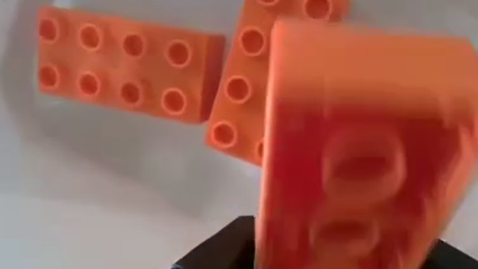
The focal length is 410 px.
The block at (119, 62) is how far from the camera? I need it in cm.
13.9 centimeters
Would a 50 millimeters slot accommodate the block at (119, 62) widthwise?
yep
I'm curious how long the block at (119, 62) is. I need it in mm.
63 millimeters
